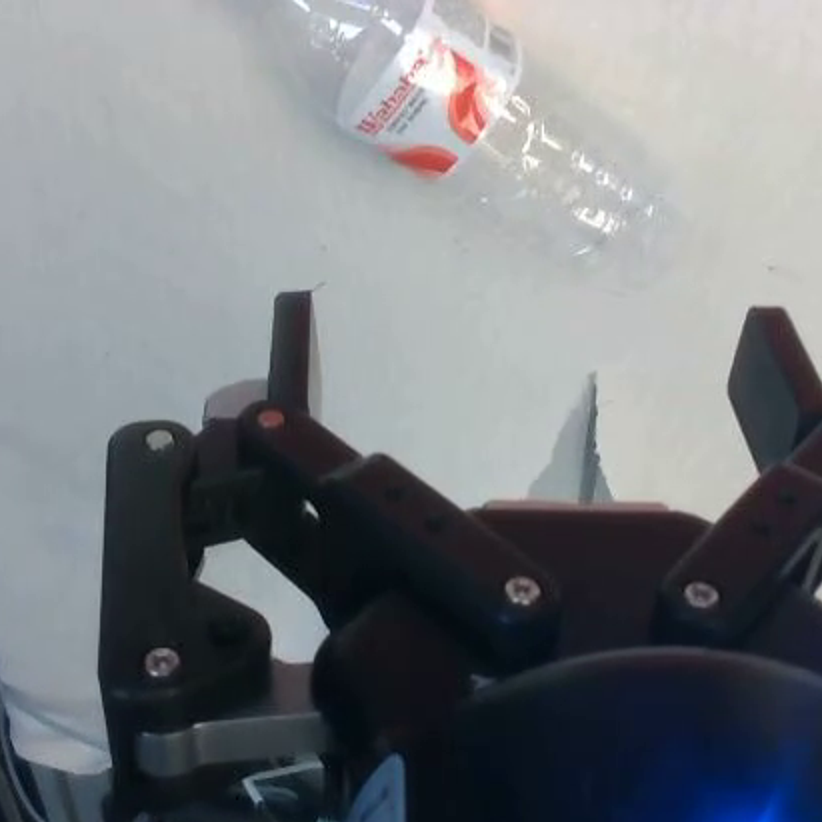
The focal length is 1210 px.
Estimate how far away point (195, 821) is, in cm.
88.3
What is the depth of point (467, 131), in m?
0.485
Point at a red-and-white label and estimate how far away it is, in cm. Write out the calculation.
Pixel: (433, 105)
Edges: (397, 56), (491, 127)
Span in pixels = sqrt((491 - 397)**2 + (127 - 56)**2) = 118 px
True span ~ 4.6 cm
Distance = focal length * true span / span in pixels = 1210 * 4.6 / 118 = 47.2 cm
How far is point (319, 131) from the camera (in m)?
0.552
